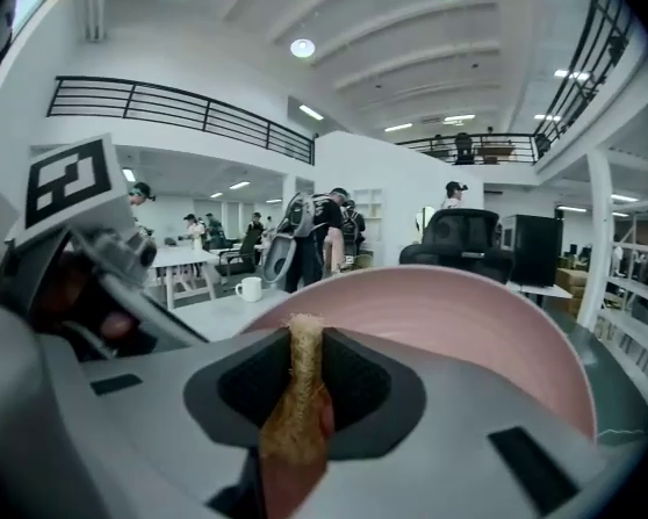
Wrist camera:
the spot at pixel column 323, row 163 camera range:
13.4 feet
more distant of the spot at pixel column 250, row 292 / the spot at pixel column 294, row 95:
the spot at pixel column 294, row 95
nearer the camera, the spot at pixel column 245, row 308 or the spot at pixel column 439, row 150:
the spot at pixel column 245, row 308
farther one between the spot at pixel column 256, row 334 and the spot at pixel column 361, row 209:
the spot at pixel column 361, row 209
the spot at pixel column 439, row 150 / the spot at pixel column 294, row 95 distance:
14.1 feet
